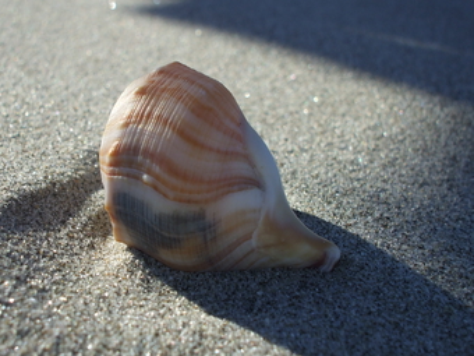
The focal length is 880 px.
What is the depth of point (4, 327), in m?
0.22
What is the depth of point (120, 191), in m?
0.24
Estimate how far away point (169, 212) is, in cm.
23.2
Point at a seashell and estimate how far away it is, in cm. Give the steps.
Location: (200, 180)
Opposite edges: (119, 99), (328, 270)
Span in pixels = √((328 - 119)² + (270 - 99)²) = 270 px
Actual span ≈ 7.2 cm
Distance = focal length × actual span / span in pixels = 880 × 7.2 / 270 = 23.5 cm
